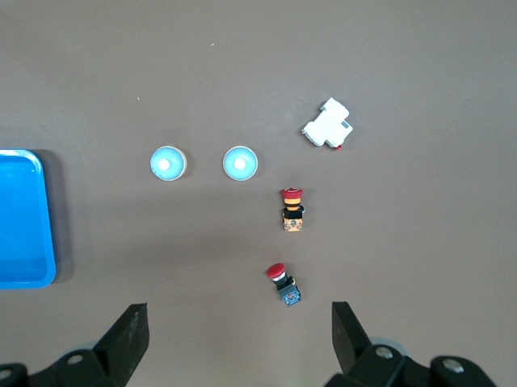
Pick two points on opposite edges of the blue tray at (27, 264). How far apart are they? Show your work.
True size: about 26.1 cm
Opposite edges: (27, 151), (27, 287)
Size in the image = 287 - 151 = 136 px
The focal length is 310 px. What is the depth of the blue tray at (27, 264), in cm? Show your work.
Depth = focal length * true size / size in the image = 310 * 26.1 / 136 = 59.5 cm
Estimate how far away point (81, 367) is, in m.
0.10
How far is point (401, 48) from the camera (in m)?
0.55
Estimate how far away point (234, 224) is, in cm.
60.3
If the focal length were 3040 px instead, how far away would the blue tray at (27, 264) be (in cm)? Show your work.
Depth = focal length * true size / size in the image = 3040 * 26.1 / 136 = 583.4 cm
